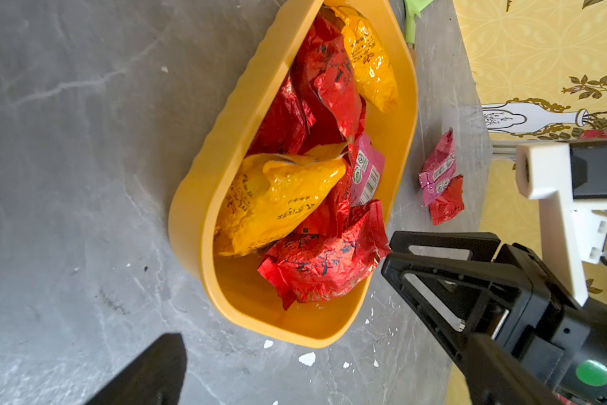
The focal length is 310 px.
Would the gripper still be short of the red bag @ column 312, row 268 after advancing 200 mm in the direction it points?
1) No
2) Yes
1)
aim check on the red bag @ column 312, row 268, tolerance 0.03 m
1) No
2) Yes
1)
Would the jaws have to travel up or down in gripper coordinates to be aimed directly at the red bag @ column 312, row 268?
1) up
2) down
2)
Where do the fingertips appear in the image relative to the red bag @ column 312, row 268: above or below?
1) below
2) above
1)
